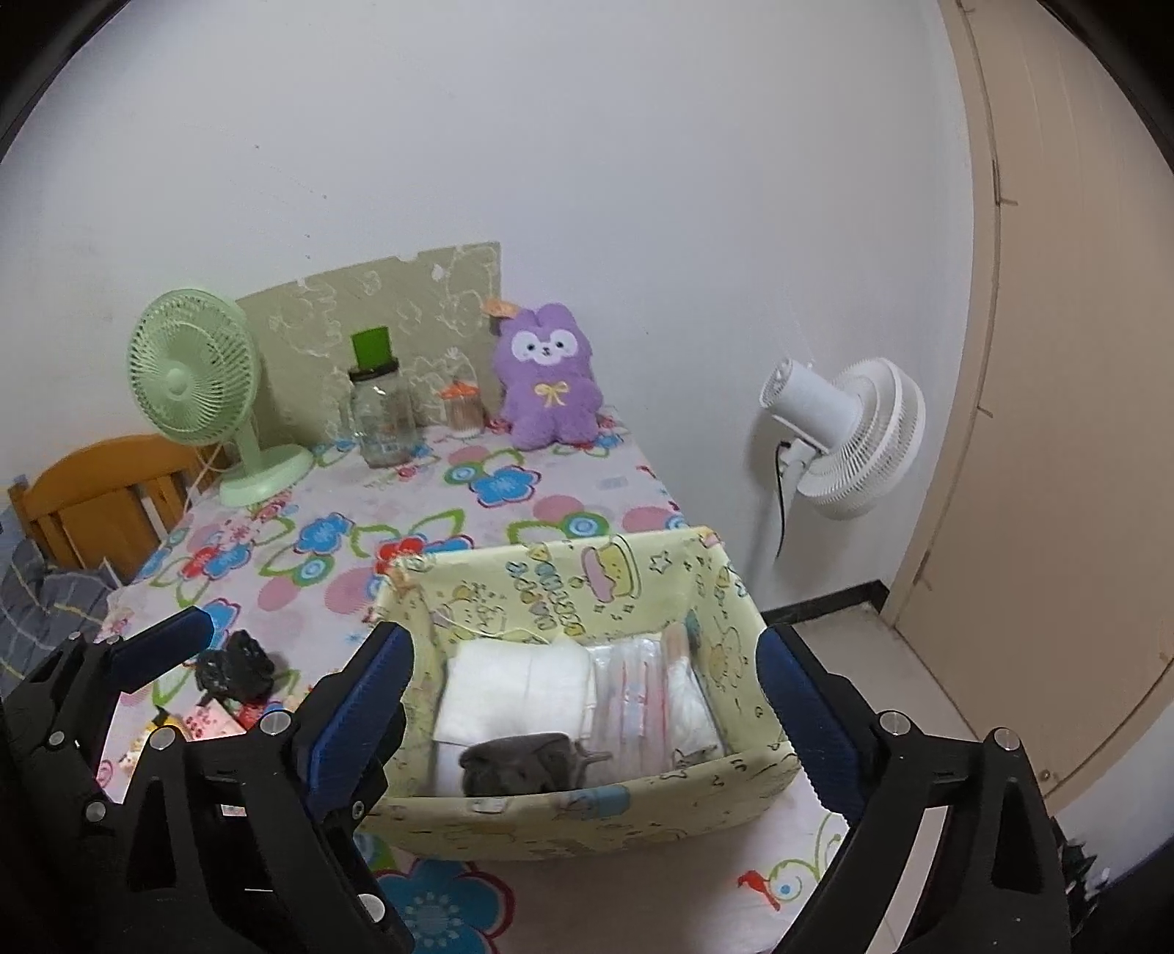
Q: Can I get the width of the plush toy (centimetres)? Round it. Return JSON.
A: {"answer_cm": 12}
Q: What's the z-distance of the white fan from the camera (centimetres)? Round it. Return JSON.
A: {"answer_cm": 61}
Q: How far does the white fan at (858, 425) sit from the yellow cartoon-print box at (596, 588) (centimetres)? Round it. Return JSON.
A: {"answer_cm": 57}
